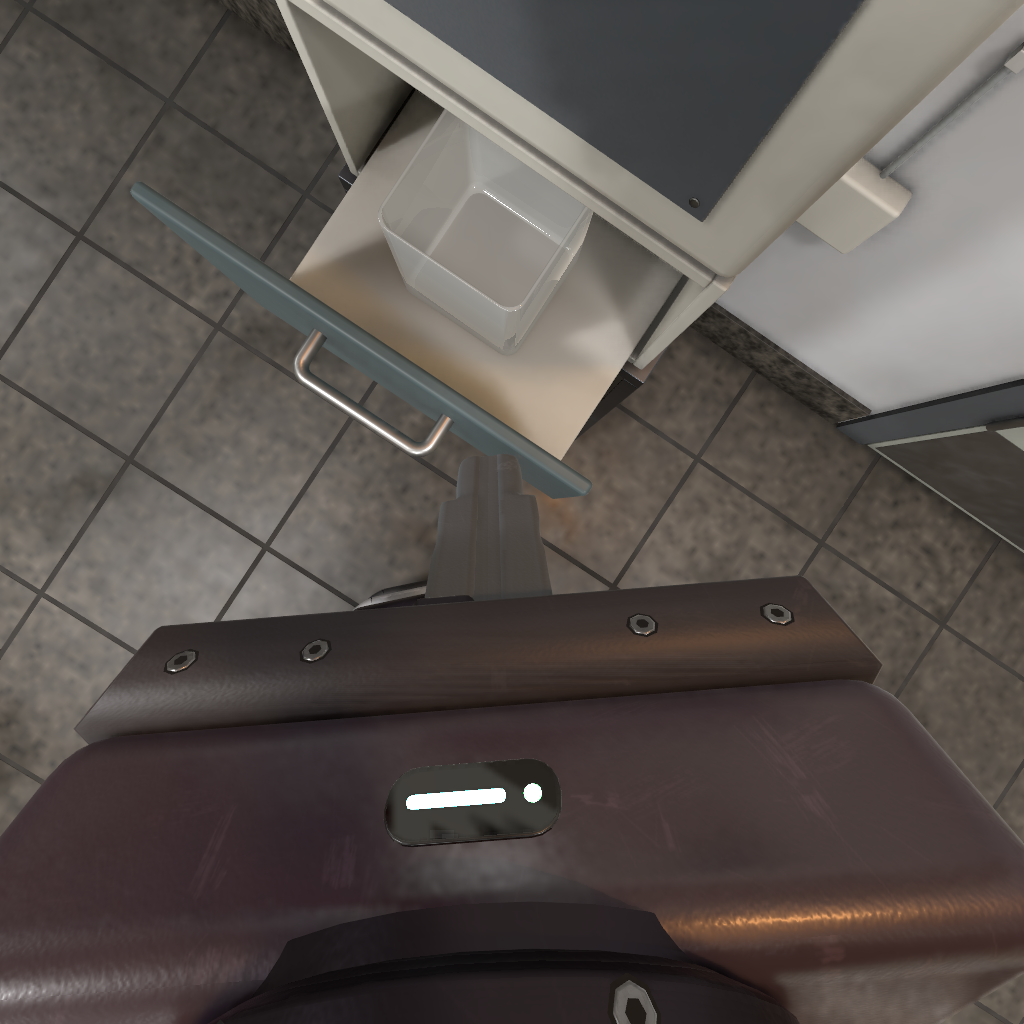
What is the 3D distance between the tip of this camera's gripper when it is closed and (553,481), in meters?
0.173

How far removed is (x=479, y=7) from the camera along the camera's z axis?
0.225 m

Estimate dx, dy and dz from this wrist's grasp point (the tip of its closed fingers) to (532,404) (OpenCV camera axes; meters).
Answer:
(0.028, -0.096, 0.297)

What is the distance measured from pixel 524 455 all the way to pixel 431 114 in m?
0.391

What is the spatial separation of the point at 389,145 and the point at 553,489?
0.380 m

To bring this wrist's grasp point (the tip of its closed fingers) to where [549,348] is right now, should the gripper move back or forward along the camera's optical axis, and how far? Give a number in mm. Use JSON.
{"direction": "forward", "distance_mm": 297}

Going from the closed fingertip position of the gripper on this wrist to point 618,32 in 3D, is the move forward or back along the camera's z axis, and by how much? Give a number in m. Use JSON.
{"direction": "forward", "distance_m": 0.034}

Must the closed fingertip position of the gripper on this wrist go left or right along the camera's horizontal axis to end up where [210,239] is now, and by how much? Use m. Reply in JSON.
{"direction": "left", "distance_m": 0.187}

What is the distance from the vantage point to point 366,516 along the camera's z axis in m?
0.913

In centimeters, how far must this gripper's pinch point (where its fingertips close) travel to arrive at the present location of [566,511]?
77.1

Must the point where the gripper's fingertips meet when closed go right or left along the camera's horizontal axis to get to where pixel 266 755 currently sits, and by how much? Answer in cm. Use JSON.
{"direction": "left", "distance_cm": 2.3}

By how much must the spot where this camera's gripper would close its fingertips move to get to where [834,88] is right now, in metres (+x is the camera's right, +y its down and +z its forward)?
(0.129, -0.148, 0.010)

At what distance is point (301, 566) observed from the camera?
91.0 cm

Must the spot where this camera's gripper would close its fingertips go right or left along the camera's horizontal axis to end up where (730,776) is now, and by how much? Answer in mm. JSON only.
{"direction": "right", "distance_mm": 31}

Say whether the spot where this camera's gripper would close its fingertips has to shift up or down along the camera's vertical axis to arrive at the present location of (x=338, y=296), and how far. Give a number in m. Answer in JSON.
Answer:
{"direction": "up", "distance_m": 0.200}

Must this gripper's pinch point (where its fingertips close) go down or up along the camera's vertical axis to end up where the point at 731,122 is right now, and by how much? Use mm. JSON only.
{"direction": "up", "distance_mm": 160}

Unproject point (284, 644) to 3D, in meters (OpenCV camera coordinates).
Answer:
(-0.036, 0.021, 0.073)

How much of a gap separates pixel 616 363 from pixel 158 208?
0.374 meters

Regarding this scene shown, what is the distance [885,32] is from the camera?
0.152 m

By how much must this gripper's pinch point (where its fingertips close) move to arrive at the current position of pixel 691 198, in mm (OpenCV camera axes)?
(105, -159, 87)
